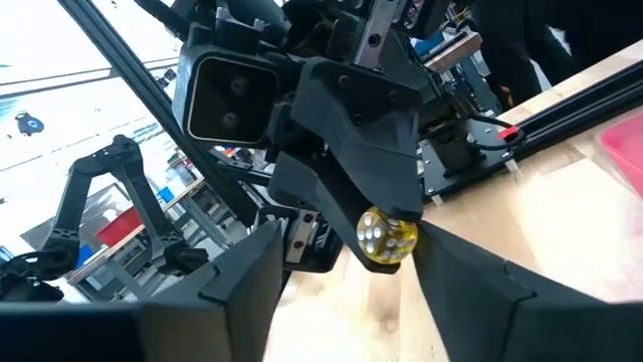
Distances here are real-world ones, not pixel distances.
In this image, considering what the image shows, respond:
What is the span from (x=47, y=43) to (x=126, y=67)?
12.522 ft

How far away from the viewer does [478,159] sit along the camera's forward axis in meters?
0.457

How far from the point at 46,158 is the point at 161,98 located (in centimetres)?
375.6

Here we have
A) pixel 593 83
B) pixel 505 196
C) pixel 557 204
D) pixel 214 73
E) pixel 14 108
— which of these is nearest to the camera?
pixel 214 73

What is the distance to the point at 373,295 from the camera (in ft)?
1.316

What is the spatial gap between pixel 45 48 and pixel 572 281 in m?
4.410

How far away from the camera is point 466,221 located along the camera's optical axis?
405mm

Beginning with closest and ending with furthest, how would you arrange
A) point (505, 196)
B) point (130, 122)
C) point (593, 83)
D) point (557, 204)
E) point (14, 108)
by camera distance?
point (557, 204) < point (505, 196) < point (593, 83) < point (14, 108) < point (130, 122)

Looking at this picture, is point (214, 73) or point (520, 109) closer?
point (214, 73)

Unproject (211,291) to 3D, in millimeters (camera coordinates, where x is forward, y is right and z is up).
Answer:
(61, -20, -21)

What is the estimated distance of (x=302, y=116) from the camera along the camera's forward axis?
0.140 m

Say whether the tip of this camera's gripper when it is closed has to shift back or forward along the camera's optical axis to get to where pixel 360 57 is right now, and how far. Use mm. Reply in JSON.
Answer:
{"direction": "forward", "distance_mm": 45}

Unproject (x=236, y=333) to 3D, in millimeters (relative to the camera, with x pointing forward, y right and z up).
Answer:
(63, -16, -30)

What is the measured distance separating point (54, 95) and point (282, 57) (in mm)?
4340

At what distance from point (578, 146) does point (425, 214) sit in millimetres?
202

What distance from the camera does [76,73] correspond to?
348.5 centimetres

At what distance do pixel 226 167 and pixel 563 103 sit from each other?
52.3cm

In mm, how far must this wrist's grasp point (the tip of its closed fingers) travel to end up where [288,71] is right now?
88

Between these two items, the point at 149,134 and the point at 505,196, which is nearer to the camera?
the point at 505,196

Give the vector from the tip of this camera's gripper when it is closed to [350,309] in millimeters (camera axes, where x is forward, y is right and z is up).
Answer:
(298, 27, -145)

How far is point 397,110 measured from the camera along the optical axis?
145 mm

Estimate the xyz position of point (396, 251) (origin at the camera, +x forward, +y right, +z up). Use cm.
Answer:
(10.4, 2.4, -2.3)

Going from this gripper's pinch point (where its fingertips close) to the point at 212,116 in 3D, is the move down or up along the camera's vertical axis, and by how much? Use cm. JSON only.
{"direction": "up", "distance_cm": 4.7}

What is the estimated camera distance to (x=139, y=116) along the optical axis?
13.044 ft

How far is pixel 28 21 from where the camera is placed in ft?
10.129

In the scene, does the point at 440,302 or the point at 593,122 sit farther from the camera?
the point at 593,122

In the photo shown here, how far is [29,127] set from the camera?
325.1 cm
